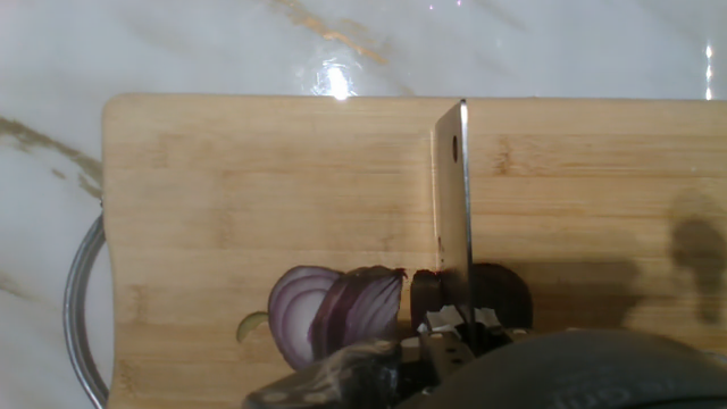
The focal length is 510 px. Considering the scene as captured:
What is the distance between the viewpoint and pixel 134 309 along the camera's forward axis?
26.9cm

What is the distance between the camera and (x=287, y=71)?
0.28m

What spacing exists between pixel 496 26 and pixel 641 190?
11.1 centimetres

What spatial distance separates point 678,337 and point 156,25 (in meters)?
0.32

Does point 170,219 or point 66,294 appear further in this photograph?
point 66,294

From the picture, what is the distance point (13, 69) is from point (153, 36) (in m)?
0.08

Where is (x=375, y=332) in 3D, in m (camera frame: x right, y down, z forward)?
(0.002, 0.060, 0.246)

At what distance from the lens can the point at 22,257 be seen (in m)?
0.29

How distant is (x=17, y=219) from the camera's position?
286mm

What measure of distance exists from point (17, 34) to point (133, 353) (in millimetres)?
185

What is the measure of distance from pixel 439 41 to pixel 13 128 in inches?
9.38

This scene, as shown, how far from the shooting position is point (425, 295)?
0.794 ft

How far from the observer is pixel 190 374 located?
0.27 m

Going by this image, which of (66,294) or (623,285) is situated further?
(66,294)

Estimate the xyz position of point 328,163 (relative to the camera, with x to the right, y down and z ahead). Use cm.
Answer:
(-2.1, -2.3, 26.1)

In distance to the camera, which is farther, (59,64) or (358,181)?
(59,64)

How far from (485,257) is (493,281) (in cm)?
1.4

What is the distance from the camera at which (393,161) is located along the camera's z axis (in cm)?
26.0

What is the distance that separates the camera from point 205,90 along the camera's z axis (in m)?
0.28

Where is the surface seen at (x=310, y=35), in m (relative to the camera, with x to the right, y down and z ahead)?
(-0.032, -0.092, 0.277)

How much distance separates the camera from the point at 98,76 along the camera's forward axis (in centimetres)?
28.1
